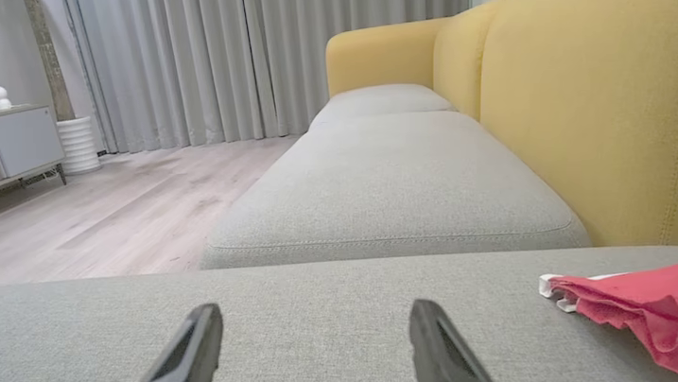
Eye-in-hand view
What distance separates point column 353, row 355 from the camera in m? 0.29 m.
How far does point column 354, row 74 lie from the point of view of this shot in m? 2.91 m.
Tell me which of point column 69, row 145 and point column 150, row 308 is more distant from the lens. Point column 69, row 145.
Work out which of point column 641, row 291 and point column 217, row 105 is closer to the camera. Point column 641, row 291.
